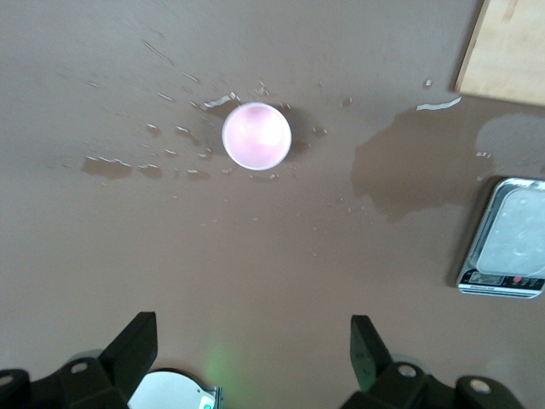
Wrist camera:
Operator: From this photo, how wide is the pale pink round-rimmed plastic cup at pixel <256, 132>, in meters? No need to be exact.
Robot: 0.08 meters
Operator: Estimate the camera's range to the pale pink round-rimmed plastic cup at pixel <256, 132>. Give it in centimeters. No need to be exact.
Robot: Estimated at 43 centimeters.
